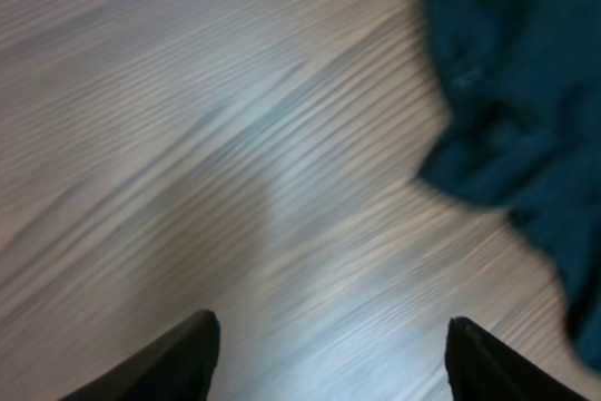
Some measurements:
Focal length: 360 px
Question: You're trying to reach the dark fabric at pixel (560, 149). Move left or right?
[1] right [2] left
Answer: 1

Question: Robot self-check: advance 0.14m in gripper direction; still short of the dark fabric at pixel (560, 149)?
[1] Yes [2] No
Answer: 1

